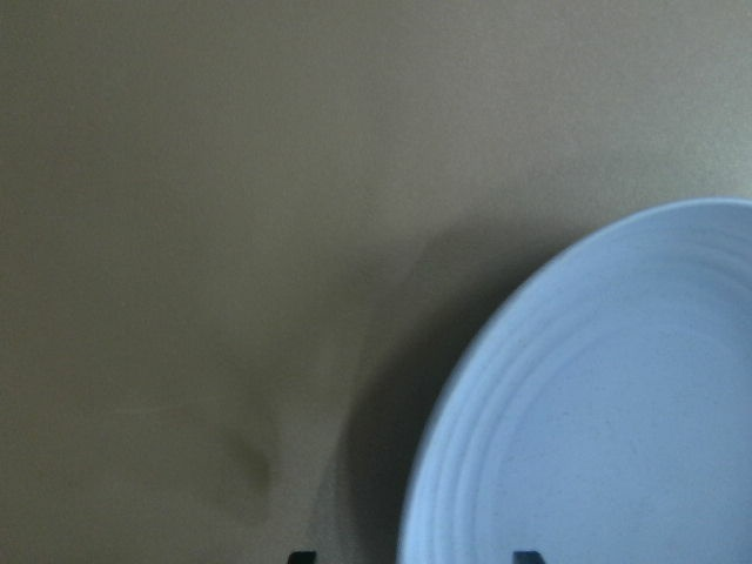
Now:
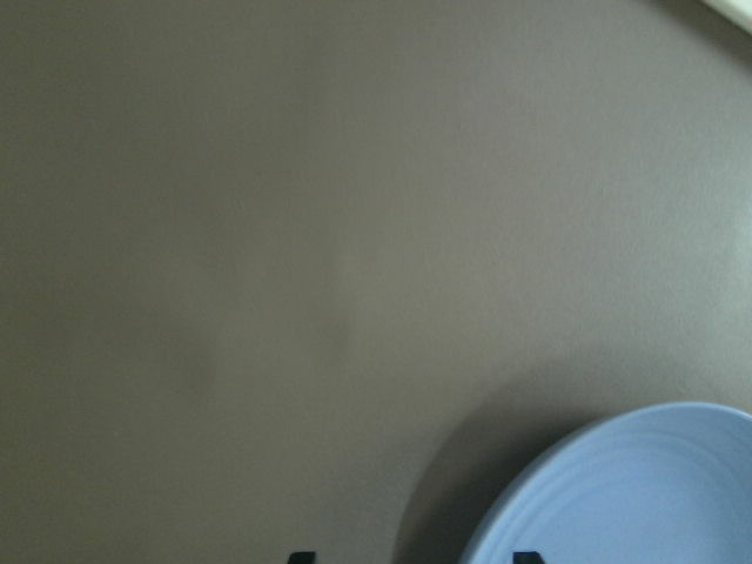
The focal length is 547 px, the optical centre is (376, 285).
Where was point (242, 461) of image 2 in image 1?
[143, 267]
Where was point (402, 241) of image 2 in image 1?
out of view
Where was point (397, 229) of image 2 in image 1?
out of view
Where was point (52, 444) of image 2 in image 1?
out of view
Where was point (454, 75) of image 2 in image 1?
out of view
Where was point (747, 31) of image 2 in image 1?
out of view
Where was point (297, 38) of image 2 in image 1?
out of view
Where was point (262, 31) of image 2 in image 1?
out of view
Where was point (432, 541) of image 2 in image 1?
[409, 397]
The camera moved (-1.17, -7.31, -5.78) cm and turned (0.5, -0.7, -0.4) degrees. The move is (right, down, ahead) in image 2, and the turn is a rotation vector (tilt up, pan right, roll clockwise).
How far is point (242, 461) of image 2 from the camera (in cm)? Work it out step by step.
Match in image 1: (143, 267)
Lens distortion: small
Without the rotation = (143, 267) rotated by (-0.5, 0.7, 0.4) degrees = (151, 270)
Shift in y = 270 − 461 = -191 px
Pixels from centre = 270 − 285 = -15 px
Depth = (focal length × move down − pixels from centre × move ahead) / shift = (547 × (-7.31) − (-15) × (-5.78)) / (-191) = (-3998.57 − 86.7) / (-191) = -4085.27 / (-191) = 21.4 cm
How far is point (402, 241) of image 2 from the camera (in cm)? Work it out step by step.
Match in image 1: out of view, so can't triangulate
Estimated depth ≈ 22.7 cm
